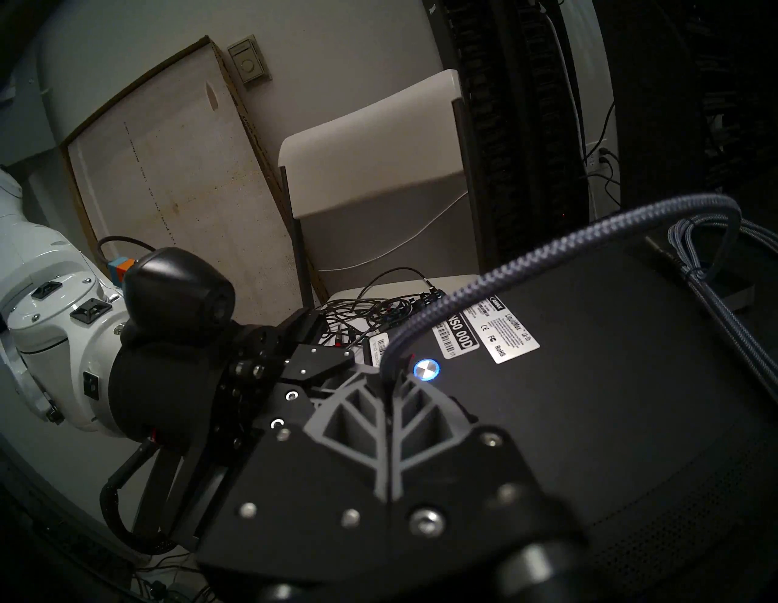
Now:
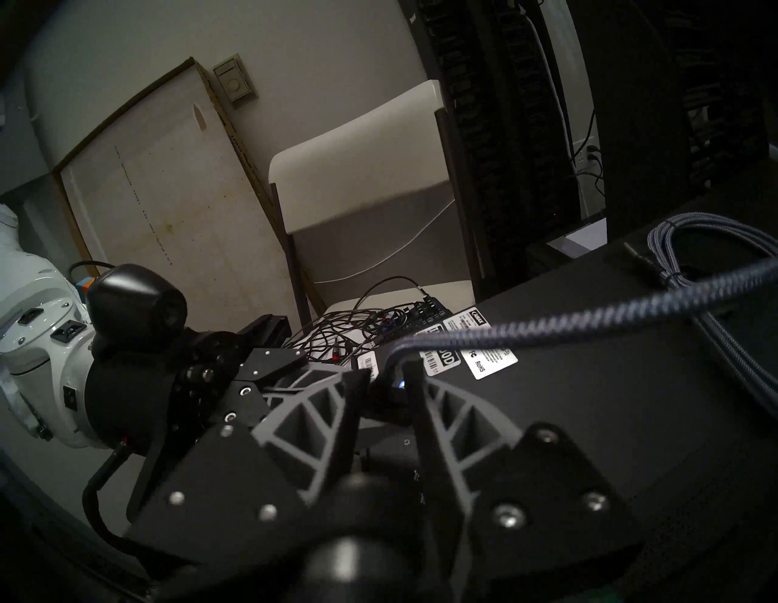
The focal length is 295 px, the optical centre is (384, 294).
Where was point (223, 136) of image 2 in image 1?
[234, 117]
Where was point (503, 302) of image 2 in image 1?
[523, 291]
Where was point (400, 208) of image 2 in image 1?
[408, 199]
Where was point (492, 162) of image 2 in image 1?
[505, 158]
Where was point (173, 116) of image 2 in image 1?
[185, 95]
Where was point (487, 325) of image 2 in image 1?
[506, 311]
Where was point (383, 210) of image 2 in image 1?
[392, 201]
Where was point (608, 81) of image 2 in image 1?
[629, 80]
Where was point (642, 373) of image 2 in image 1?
[664, 362]
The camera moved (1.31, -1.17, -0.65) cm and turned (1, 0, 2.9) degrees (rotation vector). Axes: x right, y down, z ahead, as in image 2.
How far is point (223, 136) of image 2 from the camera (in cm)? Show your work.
Match in image 1: (234, 117)
Lens distortion: too large to triangulate
Depth by eye ~ 73.4 cm
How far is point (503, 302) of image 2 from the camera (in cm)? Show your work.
Match in image 1: (523, 291)
Lens distortion: small
Corrected for the turn = (523, 291) rotated by (-1, 0, -2.9) degrees = (523, 289)
Shift in x = 523 - 503 = 20 px
Pixels from centre = 523 - 384 = 139 px
Depth = (focal length * move right - pixels from centre * move ahead) / shift = (295 * 1.31 - 139 * (-0.65)) / 20 = (386.45 - (-90.35)) / 20 = 476.8 / 20 = 23.8 cm
